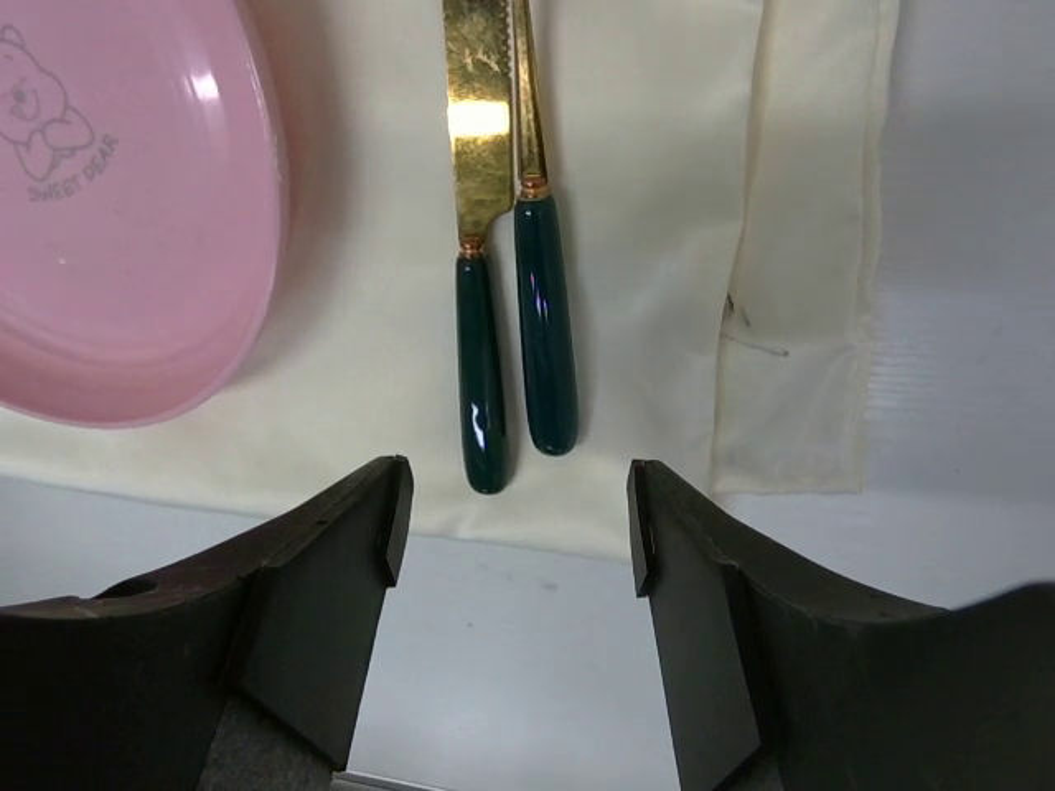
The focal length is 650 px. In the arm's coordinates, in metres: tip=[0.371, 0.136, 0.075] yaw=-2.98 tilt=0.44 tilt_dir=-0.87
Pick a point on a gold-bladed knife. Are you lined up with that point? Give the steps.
Gold-bladed knife: pixel (477, 330)
Spot straight below the gripper: (564, 377)
Error right in the picture ≈ -0.026 m
Error up in the picture ≈ 0.012 m
Picture right, in the arm's axes = (cos(yaw), sin(yaw)) = (cos(-2.98), sin(-2.98)) = (-0.987, -0.161)
Picture up, in the arm's axes = (-sin(yaw), cos(yaw)) = (0.161, -0.987)
Move = error right * picture right + error up * picture up = -0.026 * (-0.987, -0.161) + 0.012 * (0.161, -0.987) = (0.028, -0.008) m
Target = tip + move = (0.371, 0.136) + (0.028, -0.008) = (0.399, 0.128) m
Distance to move = sqrt(0.028^2 + (-0.008)^2) = 0.029 m
Lined up (within 0.02 m)? 0.029 >= 0.02, so no
